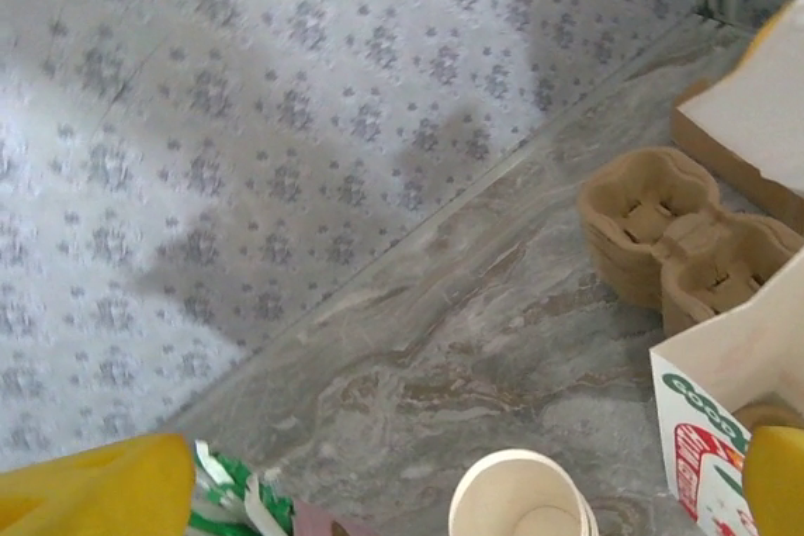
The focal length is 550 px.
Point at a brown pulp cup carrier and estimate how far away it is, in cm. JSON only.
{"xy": [689, 259], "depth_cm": 44.0}
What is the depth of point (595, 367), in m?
0.551
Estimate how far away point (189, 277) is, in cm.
62.1
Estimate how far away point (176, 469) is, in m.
0.089
